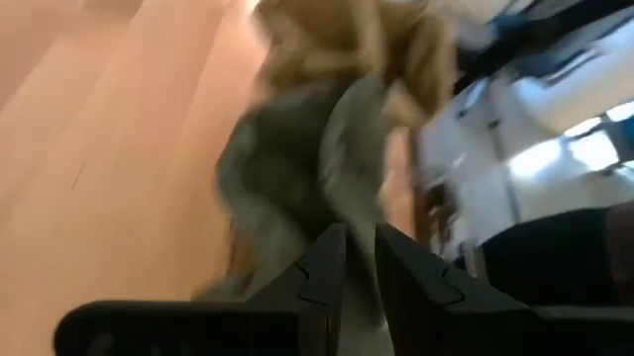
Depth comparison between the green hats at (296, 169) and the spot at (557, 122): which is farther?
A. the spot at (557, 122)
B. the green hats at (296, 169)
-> A
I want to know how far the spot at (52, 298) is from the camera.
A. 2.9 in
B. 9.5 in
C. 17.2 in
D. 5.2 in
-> B
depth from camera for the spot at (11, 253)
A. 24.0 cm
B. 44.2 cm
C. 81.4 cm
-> A
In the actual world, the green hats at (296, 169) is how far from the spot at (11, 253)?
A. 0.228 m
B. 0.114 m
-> A
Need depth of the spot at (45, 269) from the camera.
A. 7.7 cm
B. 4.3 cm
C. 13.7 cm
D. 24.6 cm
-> D
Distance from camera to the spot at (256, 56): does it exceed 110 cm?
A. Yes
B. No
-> B
